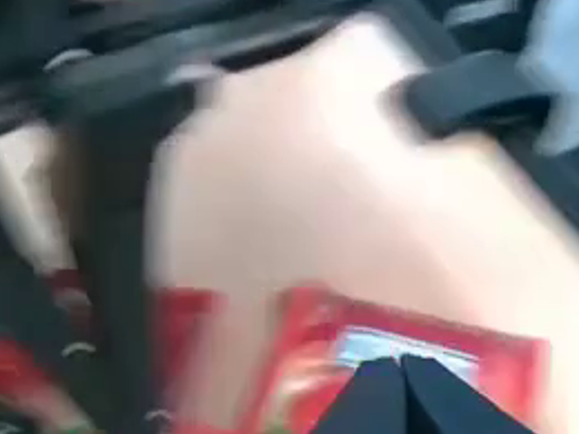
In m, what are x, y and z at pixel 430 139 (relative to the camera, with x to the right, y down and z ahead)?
(0.047, -0.026, 0.240)

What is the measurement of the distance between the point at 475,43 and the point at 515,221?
1.026 ft

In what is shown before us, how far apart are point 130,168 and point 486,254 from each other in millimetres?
109

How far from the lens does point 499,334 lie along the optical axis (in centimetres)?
18.4

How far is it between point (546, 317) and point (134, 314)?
0.110 metres

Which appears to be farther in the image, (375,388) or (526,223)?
(526,223)

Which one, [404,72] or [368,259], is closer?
[368,259]

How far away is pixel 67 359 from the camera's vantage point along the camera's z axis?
0.151 meters

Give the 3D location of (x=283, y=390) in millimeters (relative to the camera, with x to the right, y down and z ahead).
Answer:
(-1, 41, 169)

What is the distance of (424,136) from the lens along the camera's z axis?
0.240 m

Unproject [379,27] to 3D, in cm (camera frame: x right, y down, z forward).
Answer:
(3.6, -7.4, 28.3)

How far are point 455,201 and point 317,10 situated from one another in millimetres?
86

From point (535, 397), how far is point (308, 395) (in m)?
0.057

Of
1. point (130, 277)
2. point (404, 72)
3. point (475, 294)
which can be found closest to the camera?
point (130, 277)

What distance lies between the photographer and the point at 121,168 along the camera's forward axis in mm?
148

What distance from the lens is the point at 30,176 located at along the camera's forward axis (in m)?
0.223

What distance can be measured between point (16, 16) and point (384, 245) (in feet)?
0.379

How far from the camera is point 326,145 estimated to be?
237 mm

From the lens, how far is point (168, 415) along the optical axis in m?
0.164

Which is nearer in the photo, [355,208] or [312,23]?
[312,23]

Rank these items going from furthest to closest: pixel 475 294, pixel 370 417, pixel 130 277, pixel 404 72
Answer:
pixel 404 72 → pixel 475 294 → pixel 130 277 → pixel 370 417

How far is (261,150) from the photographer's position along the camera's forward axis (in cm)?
23.4

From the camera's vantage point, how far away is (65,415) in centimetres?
16.4
